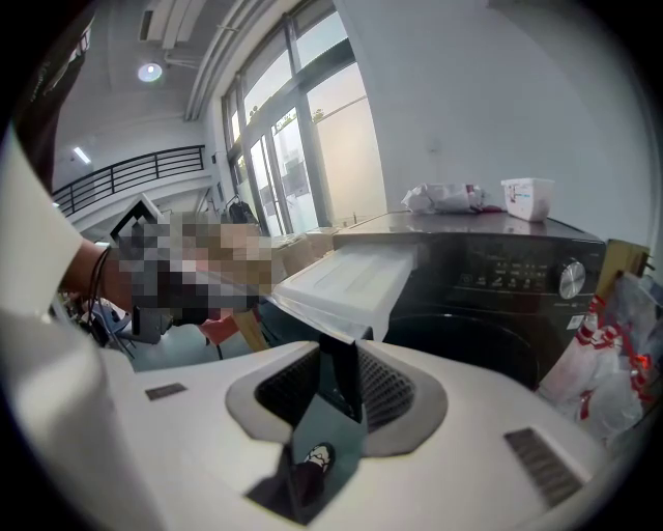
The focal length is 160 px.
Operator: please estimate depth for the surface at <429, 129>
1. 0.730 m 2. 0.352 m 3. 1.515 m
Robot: 1.
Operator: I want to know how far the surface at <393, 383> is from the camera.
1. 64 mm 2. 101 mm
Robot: 1.
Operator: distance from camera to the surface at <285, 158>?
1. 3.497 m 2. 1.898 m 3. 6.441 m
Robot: 2.
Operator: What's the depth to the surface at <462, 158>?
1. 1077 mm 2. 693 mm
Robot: 2.
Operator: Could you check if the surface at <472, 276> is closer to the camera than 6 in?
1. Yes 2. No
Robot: 2.
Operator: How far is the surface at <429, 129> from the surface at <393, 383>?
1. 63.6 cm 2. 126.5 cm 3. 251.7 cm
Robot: 2.
